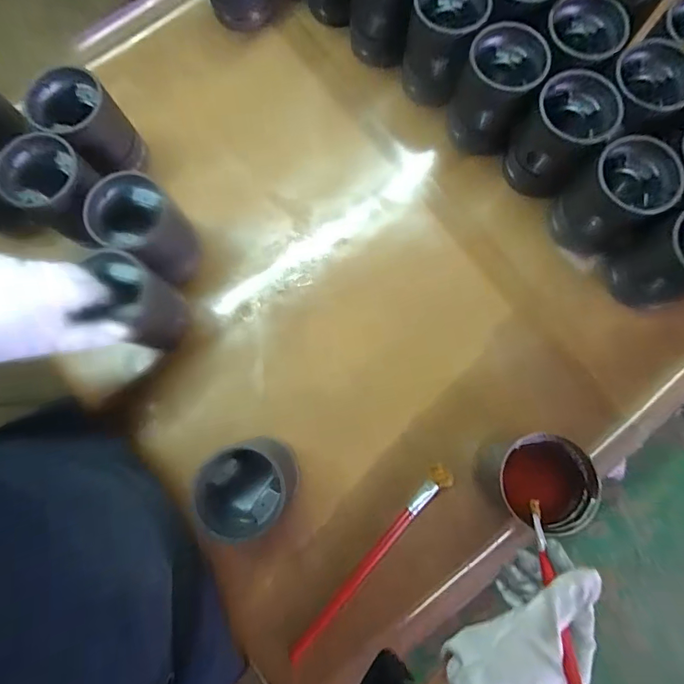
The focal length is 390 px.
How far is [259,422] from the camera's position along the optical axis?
48.7 cm

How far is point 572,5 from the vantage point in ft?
1.53

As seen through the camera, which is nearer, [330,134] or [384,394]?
[384,394]

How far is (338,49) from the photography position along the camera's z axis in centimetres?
58.0

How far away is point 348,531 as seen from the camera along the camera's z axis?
1.546 ft

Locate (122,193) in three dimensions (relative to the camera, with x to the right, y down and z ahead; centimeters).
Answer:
(-25.0, -16.9, 44.0)

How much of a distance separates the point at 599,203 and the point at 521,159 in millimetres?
116

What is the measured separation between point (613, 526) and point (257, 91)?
5.143 feet

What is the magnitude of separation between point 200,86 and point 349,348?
0.45 meters

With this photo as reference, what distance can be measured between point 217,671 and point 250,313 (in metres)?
0.41

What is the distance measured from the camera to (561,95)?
0.46m

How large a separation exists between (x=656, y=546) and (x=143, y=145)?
247.4 cm

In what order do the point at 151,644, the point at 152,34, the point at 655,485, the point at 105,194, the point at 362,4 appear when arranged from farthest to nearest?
1. the point at 655,485
2. the point at 152,34
3. the point at 362,4
4. the point at 105,194
5. the point at 151,644

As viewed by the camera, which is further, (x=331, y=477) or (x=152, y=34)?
(x=152, y=34)

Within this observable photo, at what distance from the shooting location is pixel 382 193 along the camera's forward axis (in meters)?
0.53

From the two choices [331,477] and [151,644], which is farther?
[331,477]

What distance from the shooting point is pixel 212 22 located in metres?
0.58

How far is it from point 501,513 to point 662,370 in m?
0.27

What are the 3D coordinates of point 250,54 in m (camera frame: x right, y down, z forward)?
(-0.136, -0.428, 0.575)

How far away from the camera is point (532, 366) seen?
0.48 meters

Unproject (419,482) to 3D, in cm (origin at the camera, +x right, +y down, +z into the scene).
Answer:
(9.3, 16.7, 46.0)

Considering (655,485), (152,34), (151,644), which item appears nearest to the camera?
(151,644)

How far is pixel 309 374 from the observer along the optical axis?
497 millimetres
